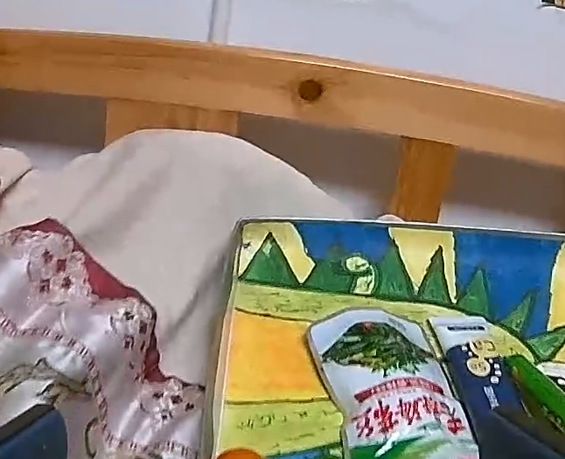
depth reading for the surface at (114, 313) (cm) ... 38.8
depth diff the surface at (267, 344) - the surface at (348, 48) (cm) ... -15.1
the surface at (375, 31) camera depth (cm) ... 58.4
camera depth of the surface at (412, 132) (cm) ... 54.5
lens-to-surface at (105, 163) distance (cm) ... 49.6
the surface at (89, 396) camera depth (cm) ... 34.7
